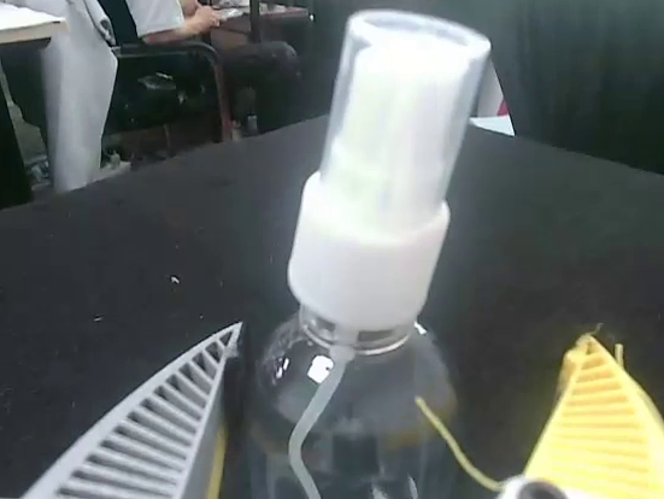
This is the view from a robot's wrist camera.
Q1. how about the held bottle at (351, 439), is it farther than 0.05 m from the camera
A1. yep

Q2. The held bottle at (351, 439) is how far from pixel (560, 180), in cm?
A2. roughly 39.0 cm

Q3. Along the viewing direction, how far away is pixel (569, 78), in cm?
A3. About 67.1 cm from the camera.

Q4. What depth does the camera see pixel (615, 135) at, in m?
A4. 0.725 m.

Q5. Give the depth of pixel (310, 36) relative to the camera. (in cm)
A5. 184.5 cm, roughly.

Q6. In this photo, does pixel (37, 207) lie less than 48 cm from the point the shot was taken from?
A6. yep

